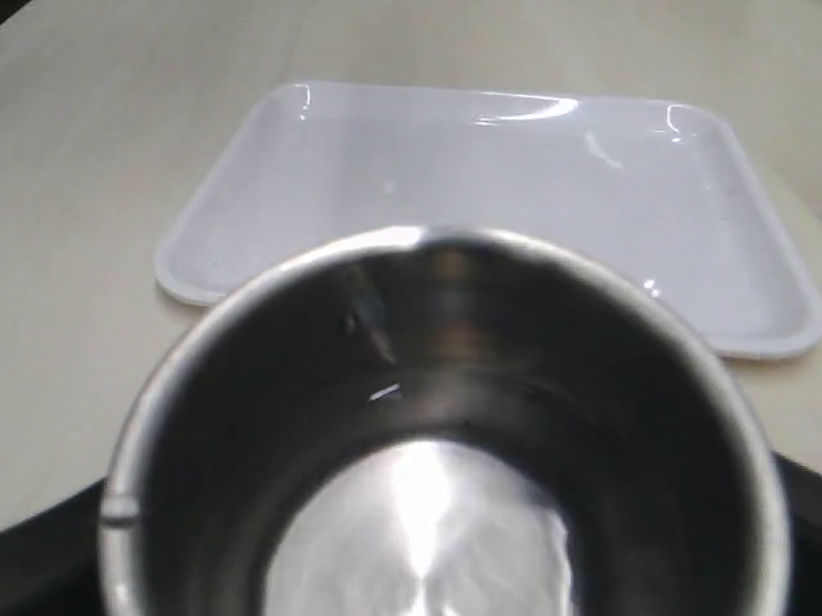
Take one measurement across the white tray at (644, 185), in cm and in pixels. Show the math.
Physical size ≈ 26.6 cm
Edge pixels: (204, 180), (787, 237)
Size in the image = √((787 - 204)² + (237 - 180)²) = 586 px
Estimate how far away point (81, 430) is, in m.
0.210
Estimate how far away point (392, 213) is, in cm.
30.5
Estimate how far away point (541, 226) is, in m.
0.300
